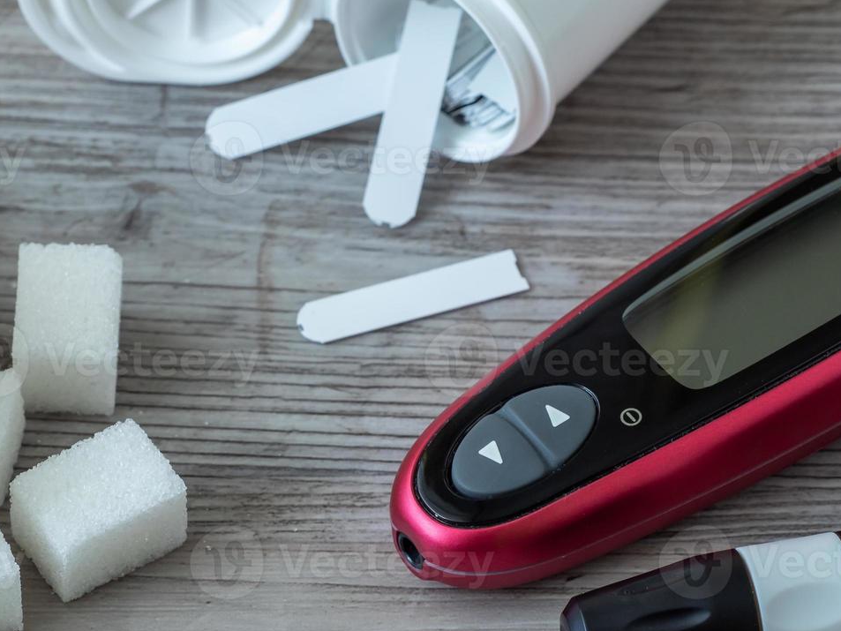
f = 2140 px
| width of the white test strip at (411, 297) (metres) | 0.005 |
| the black button panel at (522, 441) camera range (metres) | 0.255 |
| longest side of the black button panel at (522, 441) (metres) | 0.020 |
| max dimension of the white test strip at (411, 297) (metres) | 0.031 |
